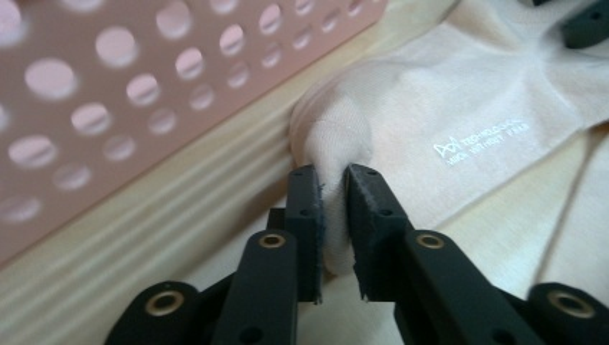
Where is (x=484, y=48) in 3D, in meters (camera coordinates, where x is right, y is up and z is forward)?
(0.083, 0.058, 0.143)

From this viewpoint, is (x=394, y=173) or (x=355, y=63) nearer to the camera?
(x=394, y=173)

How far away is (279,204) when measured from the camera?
4.52 inches

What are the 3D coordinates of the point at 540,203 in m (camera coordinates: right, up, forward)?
(0.092, -0.012, 0.120)

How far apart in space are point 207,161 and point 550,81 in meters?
0.147

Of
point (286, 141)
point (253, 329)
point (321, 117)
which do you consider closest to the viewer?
point (253, 329)

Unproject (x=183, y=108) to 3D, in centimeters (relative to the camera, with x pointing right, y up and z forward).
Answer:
(-4.0, 2.1, 10.2)

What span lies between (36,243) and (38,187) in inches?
1.29

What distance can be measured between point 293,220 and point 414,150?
0.191ft

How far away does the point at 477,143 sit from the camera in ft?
0.370

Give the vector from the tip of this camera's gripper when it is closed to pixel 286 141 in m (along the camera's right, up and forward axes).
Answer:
(-0.017, 0.020, 0.012)

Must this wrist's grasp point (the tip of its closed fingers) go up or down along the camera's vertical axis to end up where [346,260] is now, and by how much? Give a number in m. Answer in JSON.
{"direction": "down", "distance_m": 0.018}

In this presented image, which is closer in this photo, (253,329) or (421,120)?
(253,329)

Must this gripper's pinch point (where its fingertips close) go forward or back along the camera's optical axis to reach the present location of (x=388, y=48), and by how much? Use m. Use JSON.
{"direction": "forward", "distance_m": 0.036}

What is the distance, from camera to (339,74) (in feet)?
0.456

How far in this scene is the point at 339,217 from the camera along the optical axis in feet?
0.297

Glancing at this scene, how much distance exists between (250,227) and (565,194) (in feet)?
0.404

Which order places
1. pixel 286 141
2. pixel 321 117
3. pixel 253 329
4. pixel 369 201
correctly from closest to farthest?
pixel 253 329 < pixel 369 201 < pixel 321 117 < pixel 286 141

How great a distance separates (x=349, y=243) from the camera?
0.296ft

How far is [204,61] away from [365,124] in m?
0.054

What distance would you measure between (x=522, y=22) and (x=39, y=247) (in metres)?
0.225

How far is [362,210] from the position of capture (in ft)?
0.255

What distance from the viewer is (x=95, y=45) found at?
0.222 feet

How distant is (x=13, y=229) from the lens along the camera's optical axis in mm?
90

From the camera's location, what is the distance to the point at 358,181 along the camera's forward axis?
0.084 m

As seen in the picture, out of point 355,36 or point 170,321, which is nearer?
point 170,321

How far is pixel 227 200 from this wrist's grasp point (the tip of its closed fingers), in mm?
38
